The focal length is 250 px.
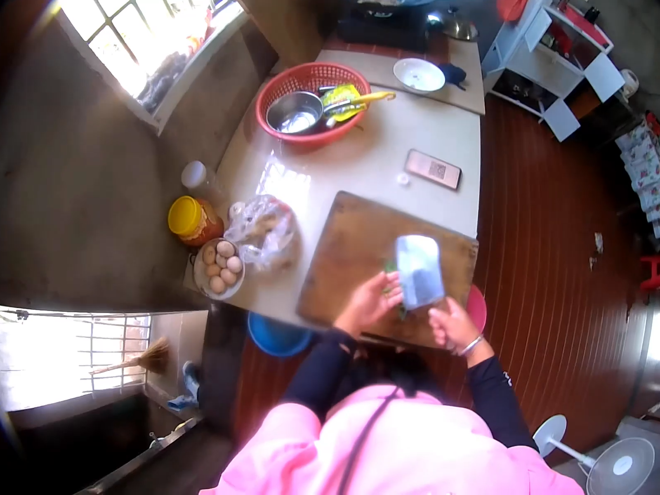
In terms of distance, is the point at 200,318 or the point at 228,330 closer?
the point at 228,330

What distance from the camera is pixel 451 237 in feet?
1.88

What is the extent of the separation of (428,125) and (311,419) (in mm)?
779

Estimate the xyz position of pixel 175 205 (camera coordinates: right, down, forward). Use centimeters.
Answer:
(-38.4, -10.2, 53.6)

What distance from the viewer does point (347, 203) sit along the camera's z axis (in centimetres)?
59.7

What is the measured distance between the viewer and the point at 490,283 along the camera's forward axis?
1.23 metres

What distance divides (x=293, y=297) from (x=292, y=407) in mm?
368

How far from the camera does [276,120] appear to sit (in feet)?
2.24

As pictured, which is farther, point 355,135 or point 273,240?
point 355,135

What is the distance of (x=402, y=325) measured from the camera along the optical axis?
55.2 cm

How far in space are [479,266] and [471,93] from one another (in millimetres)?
970

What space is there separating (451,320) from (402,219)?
0.896 ft

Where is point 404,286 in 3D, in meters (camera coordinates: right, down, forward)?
(0.142, 0.074, 0.467)

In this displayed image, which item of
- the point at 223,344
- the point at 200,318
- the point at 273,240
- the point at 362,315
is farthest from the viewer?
the point at 200,318

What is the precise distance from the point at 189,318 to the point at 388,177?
1.49m

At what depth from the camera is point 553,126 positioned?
1.24 meters

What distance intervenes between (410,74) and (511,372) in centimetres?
164.3

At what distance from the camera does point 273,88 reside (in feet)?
2.24

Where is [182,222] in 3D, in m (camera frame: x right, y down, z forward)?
(-0.355, -0.060, 0.531)

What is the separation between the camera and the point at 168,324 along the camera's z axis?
151.9 centimetres

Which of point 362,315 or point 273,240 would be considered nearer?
point 362,315

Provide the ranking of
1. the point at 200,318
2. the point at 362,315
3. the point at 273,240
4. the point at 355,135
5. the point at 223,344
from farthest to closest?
the point at 200,318
the point at 223,344
the point at 355,135
the point at 273,240
the point at 362,315

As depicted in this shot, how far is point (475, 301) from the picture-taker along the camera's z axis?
2.847 feet
